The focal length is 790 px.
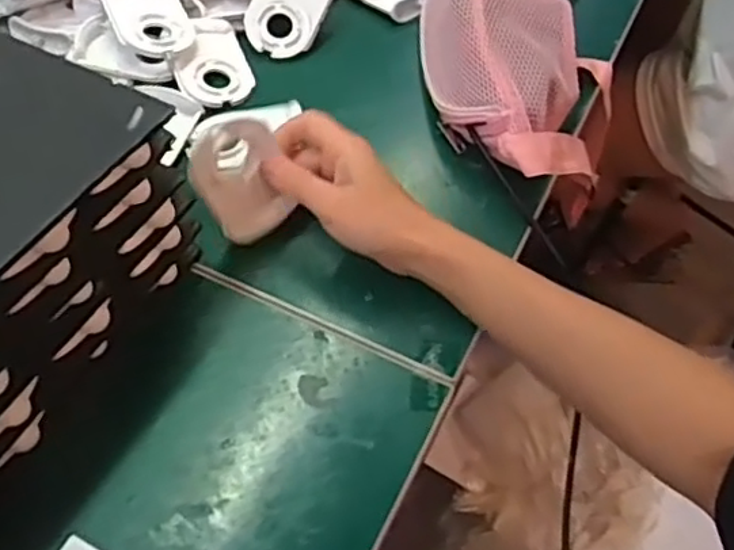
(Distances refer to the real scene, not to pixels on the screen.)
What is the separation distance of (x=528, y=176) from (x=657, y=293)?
96.1 centimetres

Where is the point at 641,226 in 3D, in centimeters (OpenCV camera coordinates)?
(48.7, -8.6, 135.5)

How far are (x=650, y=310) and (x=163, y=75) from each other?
1.06m

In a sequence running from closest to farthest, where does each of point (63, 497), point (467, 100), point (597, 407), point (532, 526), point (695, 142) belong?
point (597, 407), point (63, 497), point (467, 100), point (532, 526), point (695, 142)

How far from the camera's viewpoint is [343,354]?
48.9cm

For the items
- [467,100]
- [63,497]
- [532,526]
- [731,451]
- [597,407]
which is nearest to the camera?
[731,451]

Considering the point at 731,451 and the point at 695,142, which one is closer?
the point at 731,451

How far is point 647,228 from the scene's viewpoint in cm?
135.5

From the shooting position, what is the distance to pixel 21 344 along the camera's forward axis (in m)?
0.40

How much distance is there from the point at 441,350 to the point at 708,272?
3.504ft

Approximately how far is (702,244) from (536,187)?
0.96 metres

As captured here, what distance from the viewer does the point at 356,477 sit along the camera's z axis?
446 mm

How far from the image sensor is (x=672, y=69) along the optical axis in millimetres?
974

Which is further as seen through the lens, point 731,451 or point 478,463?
point 478,463

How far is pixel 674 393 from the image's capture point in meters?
0.42

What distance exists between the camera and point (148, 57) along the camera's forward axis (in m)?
0.62

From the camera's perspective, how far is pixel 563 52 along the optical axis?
591mm

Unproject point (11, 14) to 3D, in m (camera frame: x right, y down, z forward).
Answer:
(-0.288, -0.214, 0.648)

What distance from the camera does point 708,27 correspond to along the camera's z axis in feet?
3.05

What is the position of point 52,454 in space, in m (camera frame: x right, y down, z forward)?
(-0.188, 0.106, 0.505)

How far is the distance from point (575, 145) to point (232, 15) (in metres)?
0.30

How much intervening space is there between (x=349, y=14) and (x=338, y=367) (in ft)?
1.15

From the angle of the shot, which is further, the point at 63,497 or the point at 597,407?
the point at 63,497
